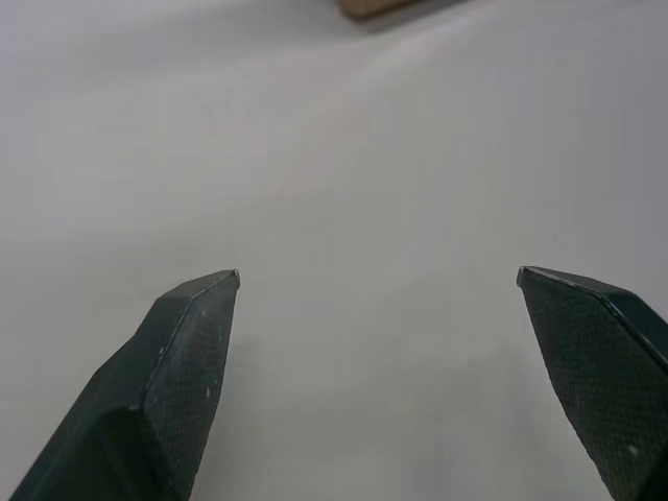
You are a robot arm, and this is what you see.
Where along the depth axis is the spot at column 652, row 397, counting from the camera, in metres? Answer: 0.061 metres.
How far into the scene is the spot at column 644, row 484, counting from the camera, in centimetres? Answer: 6.3 centimetres.
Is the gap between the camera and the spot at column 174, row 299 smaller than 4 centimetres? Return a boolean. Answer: False
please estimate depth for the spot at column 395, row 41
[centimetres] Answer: 21.0 centimetres.
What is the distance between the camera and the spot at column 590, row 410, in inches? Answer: Maybe 2.9 inches.
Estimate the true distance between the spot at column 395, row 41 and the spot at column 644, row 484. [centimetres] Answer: Just about 20.7 centimetres.
